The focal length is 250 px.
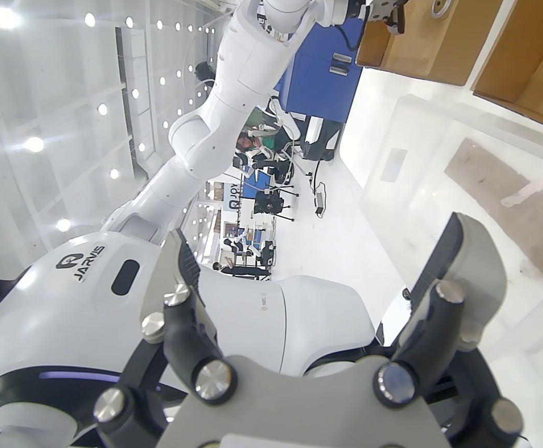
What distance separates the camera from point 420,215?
1.290ft

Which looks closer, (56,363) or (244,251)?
(56,363)

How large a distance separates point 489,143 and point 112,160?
5.94 metres

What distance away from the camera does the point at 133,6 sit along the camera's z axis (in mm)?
4615

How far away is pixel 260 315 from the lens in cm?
46.2

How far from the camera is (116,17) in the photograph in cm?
433.2

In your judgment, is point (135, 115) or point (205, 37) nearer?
point (135, 115)

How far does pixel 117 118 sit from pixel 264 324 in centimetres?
584.5

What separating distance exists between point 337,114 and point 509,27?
4.105ft

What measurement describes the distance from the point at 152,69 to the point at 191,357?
688.6 cm

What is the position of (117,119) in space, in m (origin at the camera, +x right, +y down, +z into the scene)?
(-2.994, -2.071, 4.972)

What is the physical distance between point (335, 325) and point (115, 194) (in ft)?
19.27

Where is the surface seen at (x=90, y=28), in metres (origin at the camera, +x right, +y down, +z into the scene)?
(-2.972, -3.195, 3.936)

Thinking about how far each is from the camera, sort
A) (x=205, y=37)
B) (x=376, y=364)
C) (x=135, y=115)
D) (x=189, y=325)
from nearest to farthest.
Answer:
(x=376, y=364) < (x=189, y=325) < (x=135, y=115) < (x=205, y=37)

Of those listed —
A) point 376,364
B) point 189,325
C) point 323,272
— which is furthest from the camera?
point 323,272

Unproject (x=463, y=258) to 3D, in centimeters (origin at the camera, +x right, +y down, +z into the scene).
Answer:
(6.3, 1.1, 7.3)

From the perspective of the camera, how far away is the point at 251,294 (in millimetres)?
495

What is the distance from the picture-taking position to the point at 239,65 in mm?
393

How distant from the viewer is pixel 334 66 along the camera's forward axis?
4.027 ft

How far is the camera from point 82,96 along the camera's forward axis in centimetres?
412.5

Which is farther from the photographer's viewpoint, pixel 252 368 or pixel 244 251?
pixel 244 251

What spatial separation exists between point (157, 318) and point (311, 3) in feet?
1.53

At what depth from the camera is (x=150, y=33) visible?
514.4 centimetres
